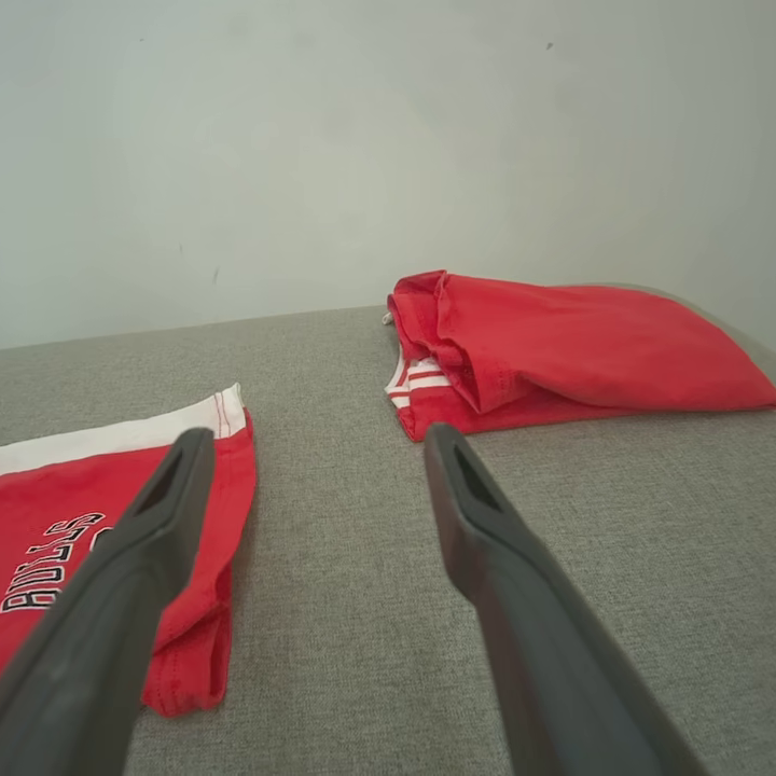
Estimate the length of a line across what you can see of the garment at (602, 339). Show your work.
True span: about 19.3 cm
Opposite edges: (400, 358), (719, 329)
Apparent span = sqrt((719 - 400)^2 + (358 - 329)^2) = 320 px
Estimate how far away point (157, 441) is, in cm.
27.1
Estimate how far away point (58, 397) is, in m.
0.350
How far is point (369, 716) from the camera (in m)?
0.175
